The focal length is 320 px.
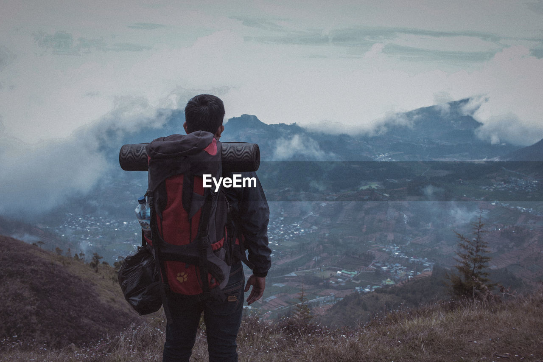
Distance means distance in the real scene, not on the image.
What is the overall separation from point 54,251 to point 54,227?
138 feet

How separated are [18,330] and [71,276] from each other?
8.72 feet

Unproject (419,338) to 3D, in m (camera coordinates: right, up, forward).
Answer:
(1.51, -1.60, 3.30)

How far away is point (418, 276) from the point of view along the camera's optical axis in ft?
75.5

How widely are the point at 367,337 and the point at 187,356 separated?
7.17 feet

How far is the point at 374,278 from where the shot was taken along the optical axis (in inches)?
1216

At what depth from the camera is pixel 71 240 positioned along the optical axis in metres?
38.9

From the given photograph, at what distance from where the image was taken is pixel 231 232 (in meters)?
1.90

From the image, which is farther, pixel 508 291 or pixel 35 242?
pixel 35 242

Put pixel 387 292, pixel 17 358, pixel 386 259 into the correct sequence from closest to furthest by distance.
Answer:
pixel 17 358
pixel 387 292
pixel 386 259

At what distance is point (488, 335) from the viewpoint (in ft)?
11.3

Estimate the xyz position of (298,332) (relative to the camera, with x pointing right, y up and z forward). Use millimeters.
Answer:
(327, -1874, 4008)

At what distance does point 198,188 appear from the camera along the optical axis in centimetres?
163

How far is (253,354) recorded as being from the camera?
3160 mm

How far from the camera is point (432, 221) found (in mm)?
62875

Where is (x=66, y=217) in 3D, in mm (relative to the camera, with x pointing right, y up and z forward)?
(-32357, -5700, 51344)

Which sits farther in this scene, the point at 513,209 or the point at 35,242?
the point at 513,209

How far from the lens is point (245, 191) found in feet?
6.07

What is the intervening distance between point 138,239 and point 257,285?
3845 cm

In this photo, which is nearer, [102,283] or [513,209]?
[102,283]

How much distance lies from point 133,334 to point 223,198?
292cm

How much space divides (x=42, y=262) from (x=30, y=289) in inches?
56.4

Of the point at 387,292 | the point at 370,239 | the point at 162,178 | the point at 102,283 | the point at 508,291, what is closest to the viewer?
the point at 162,178
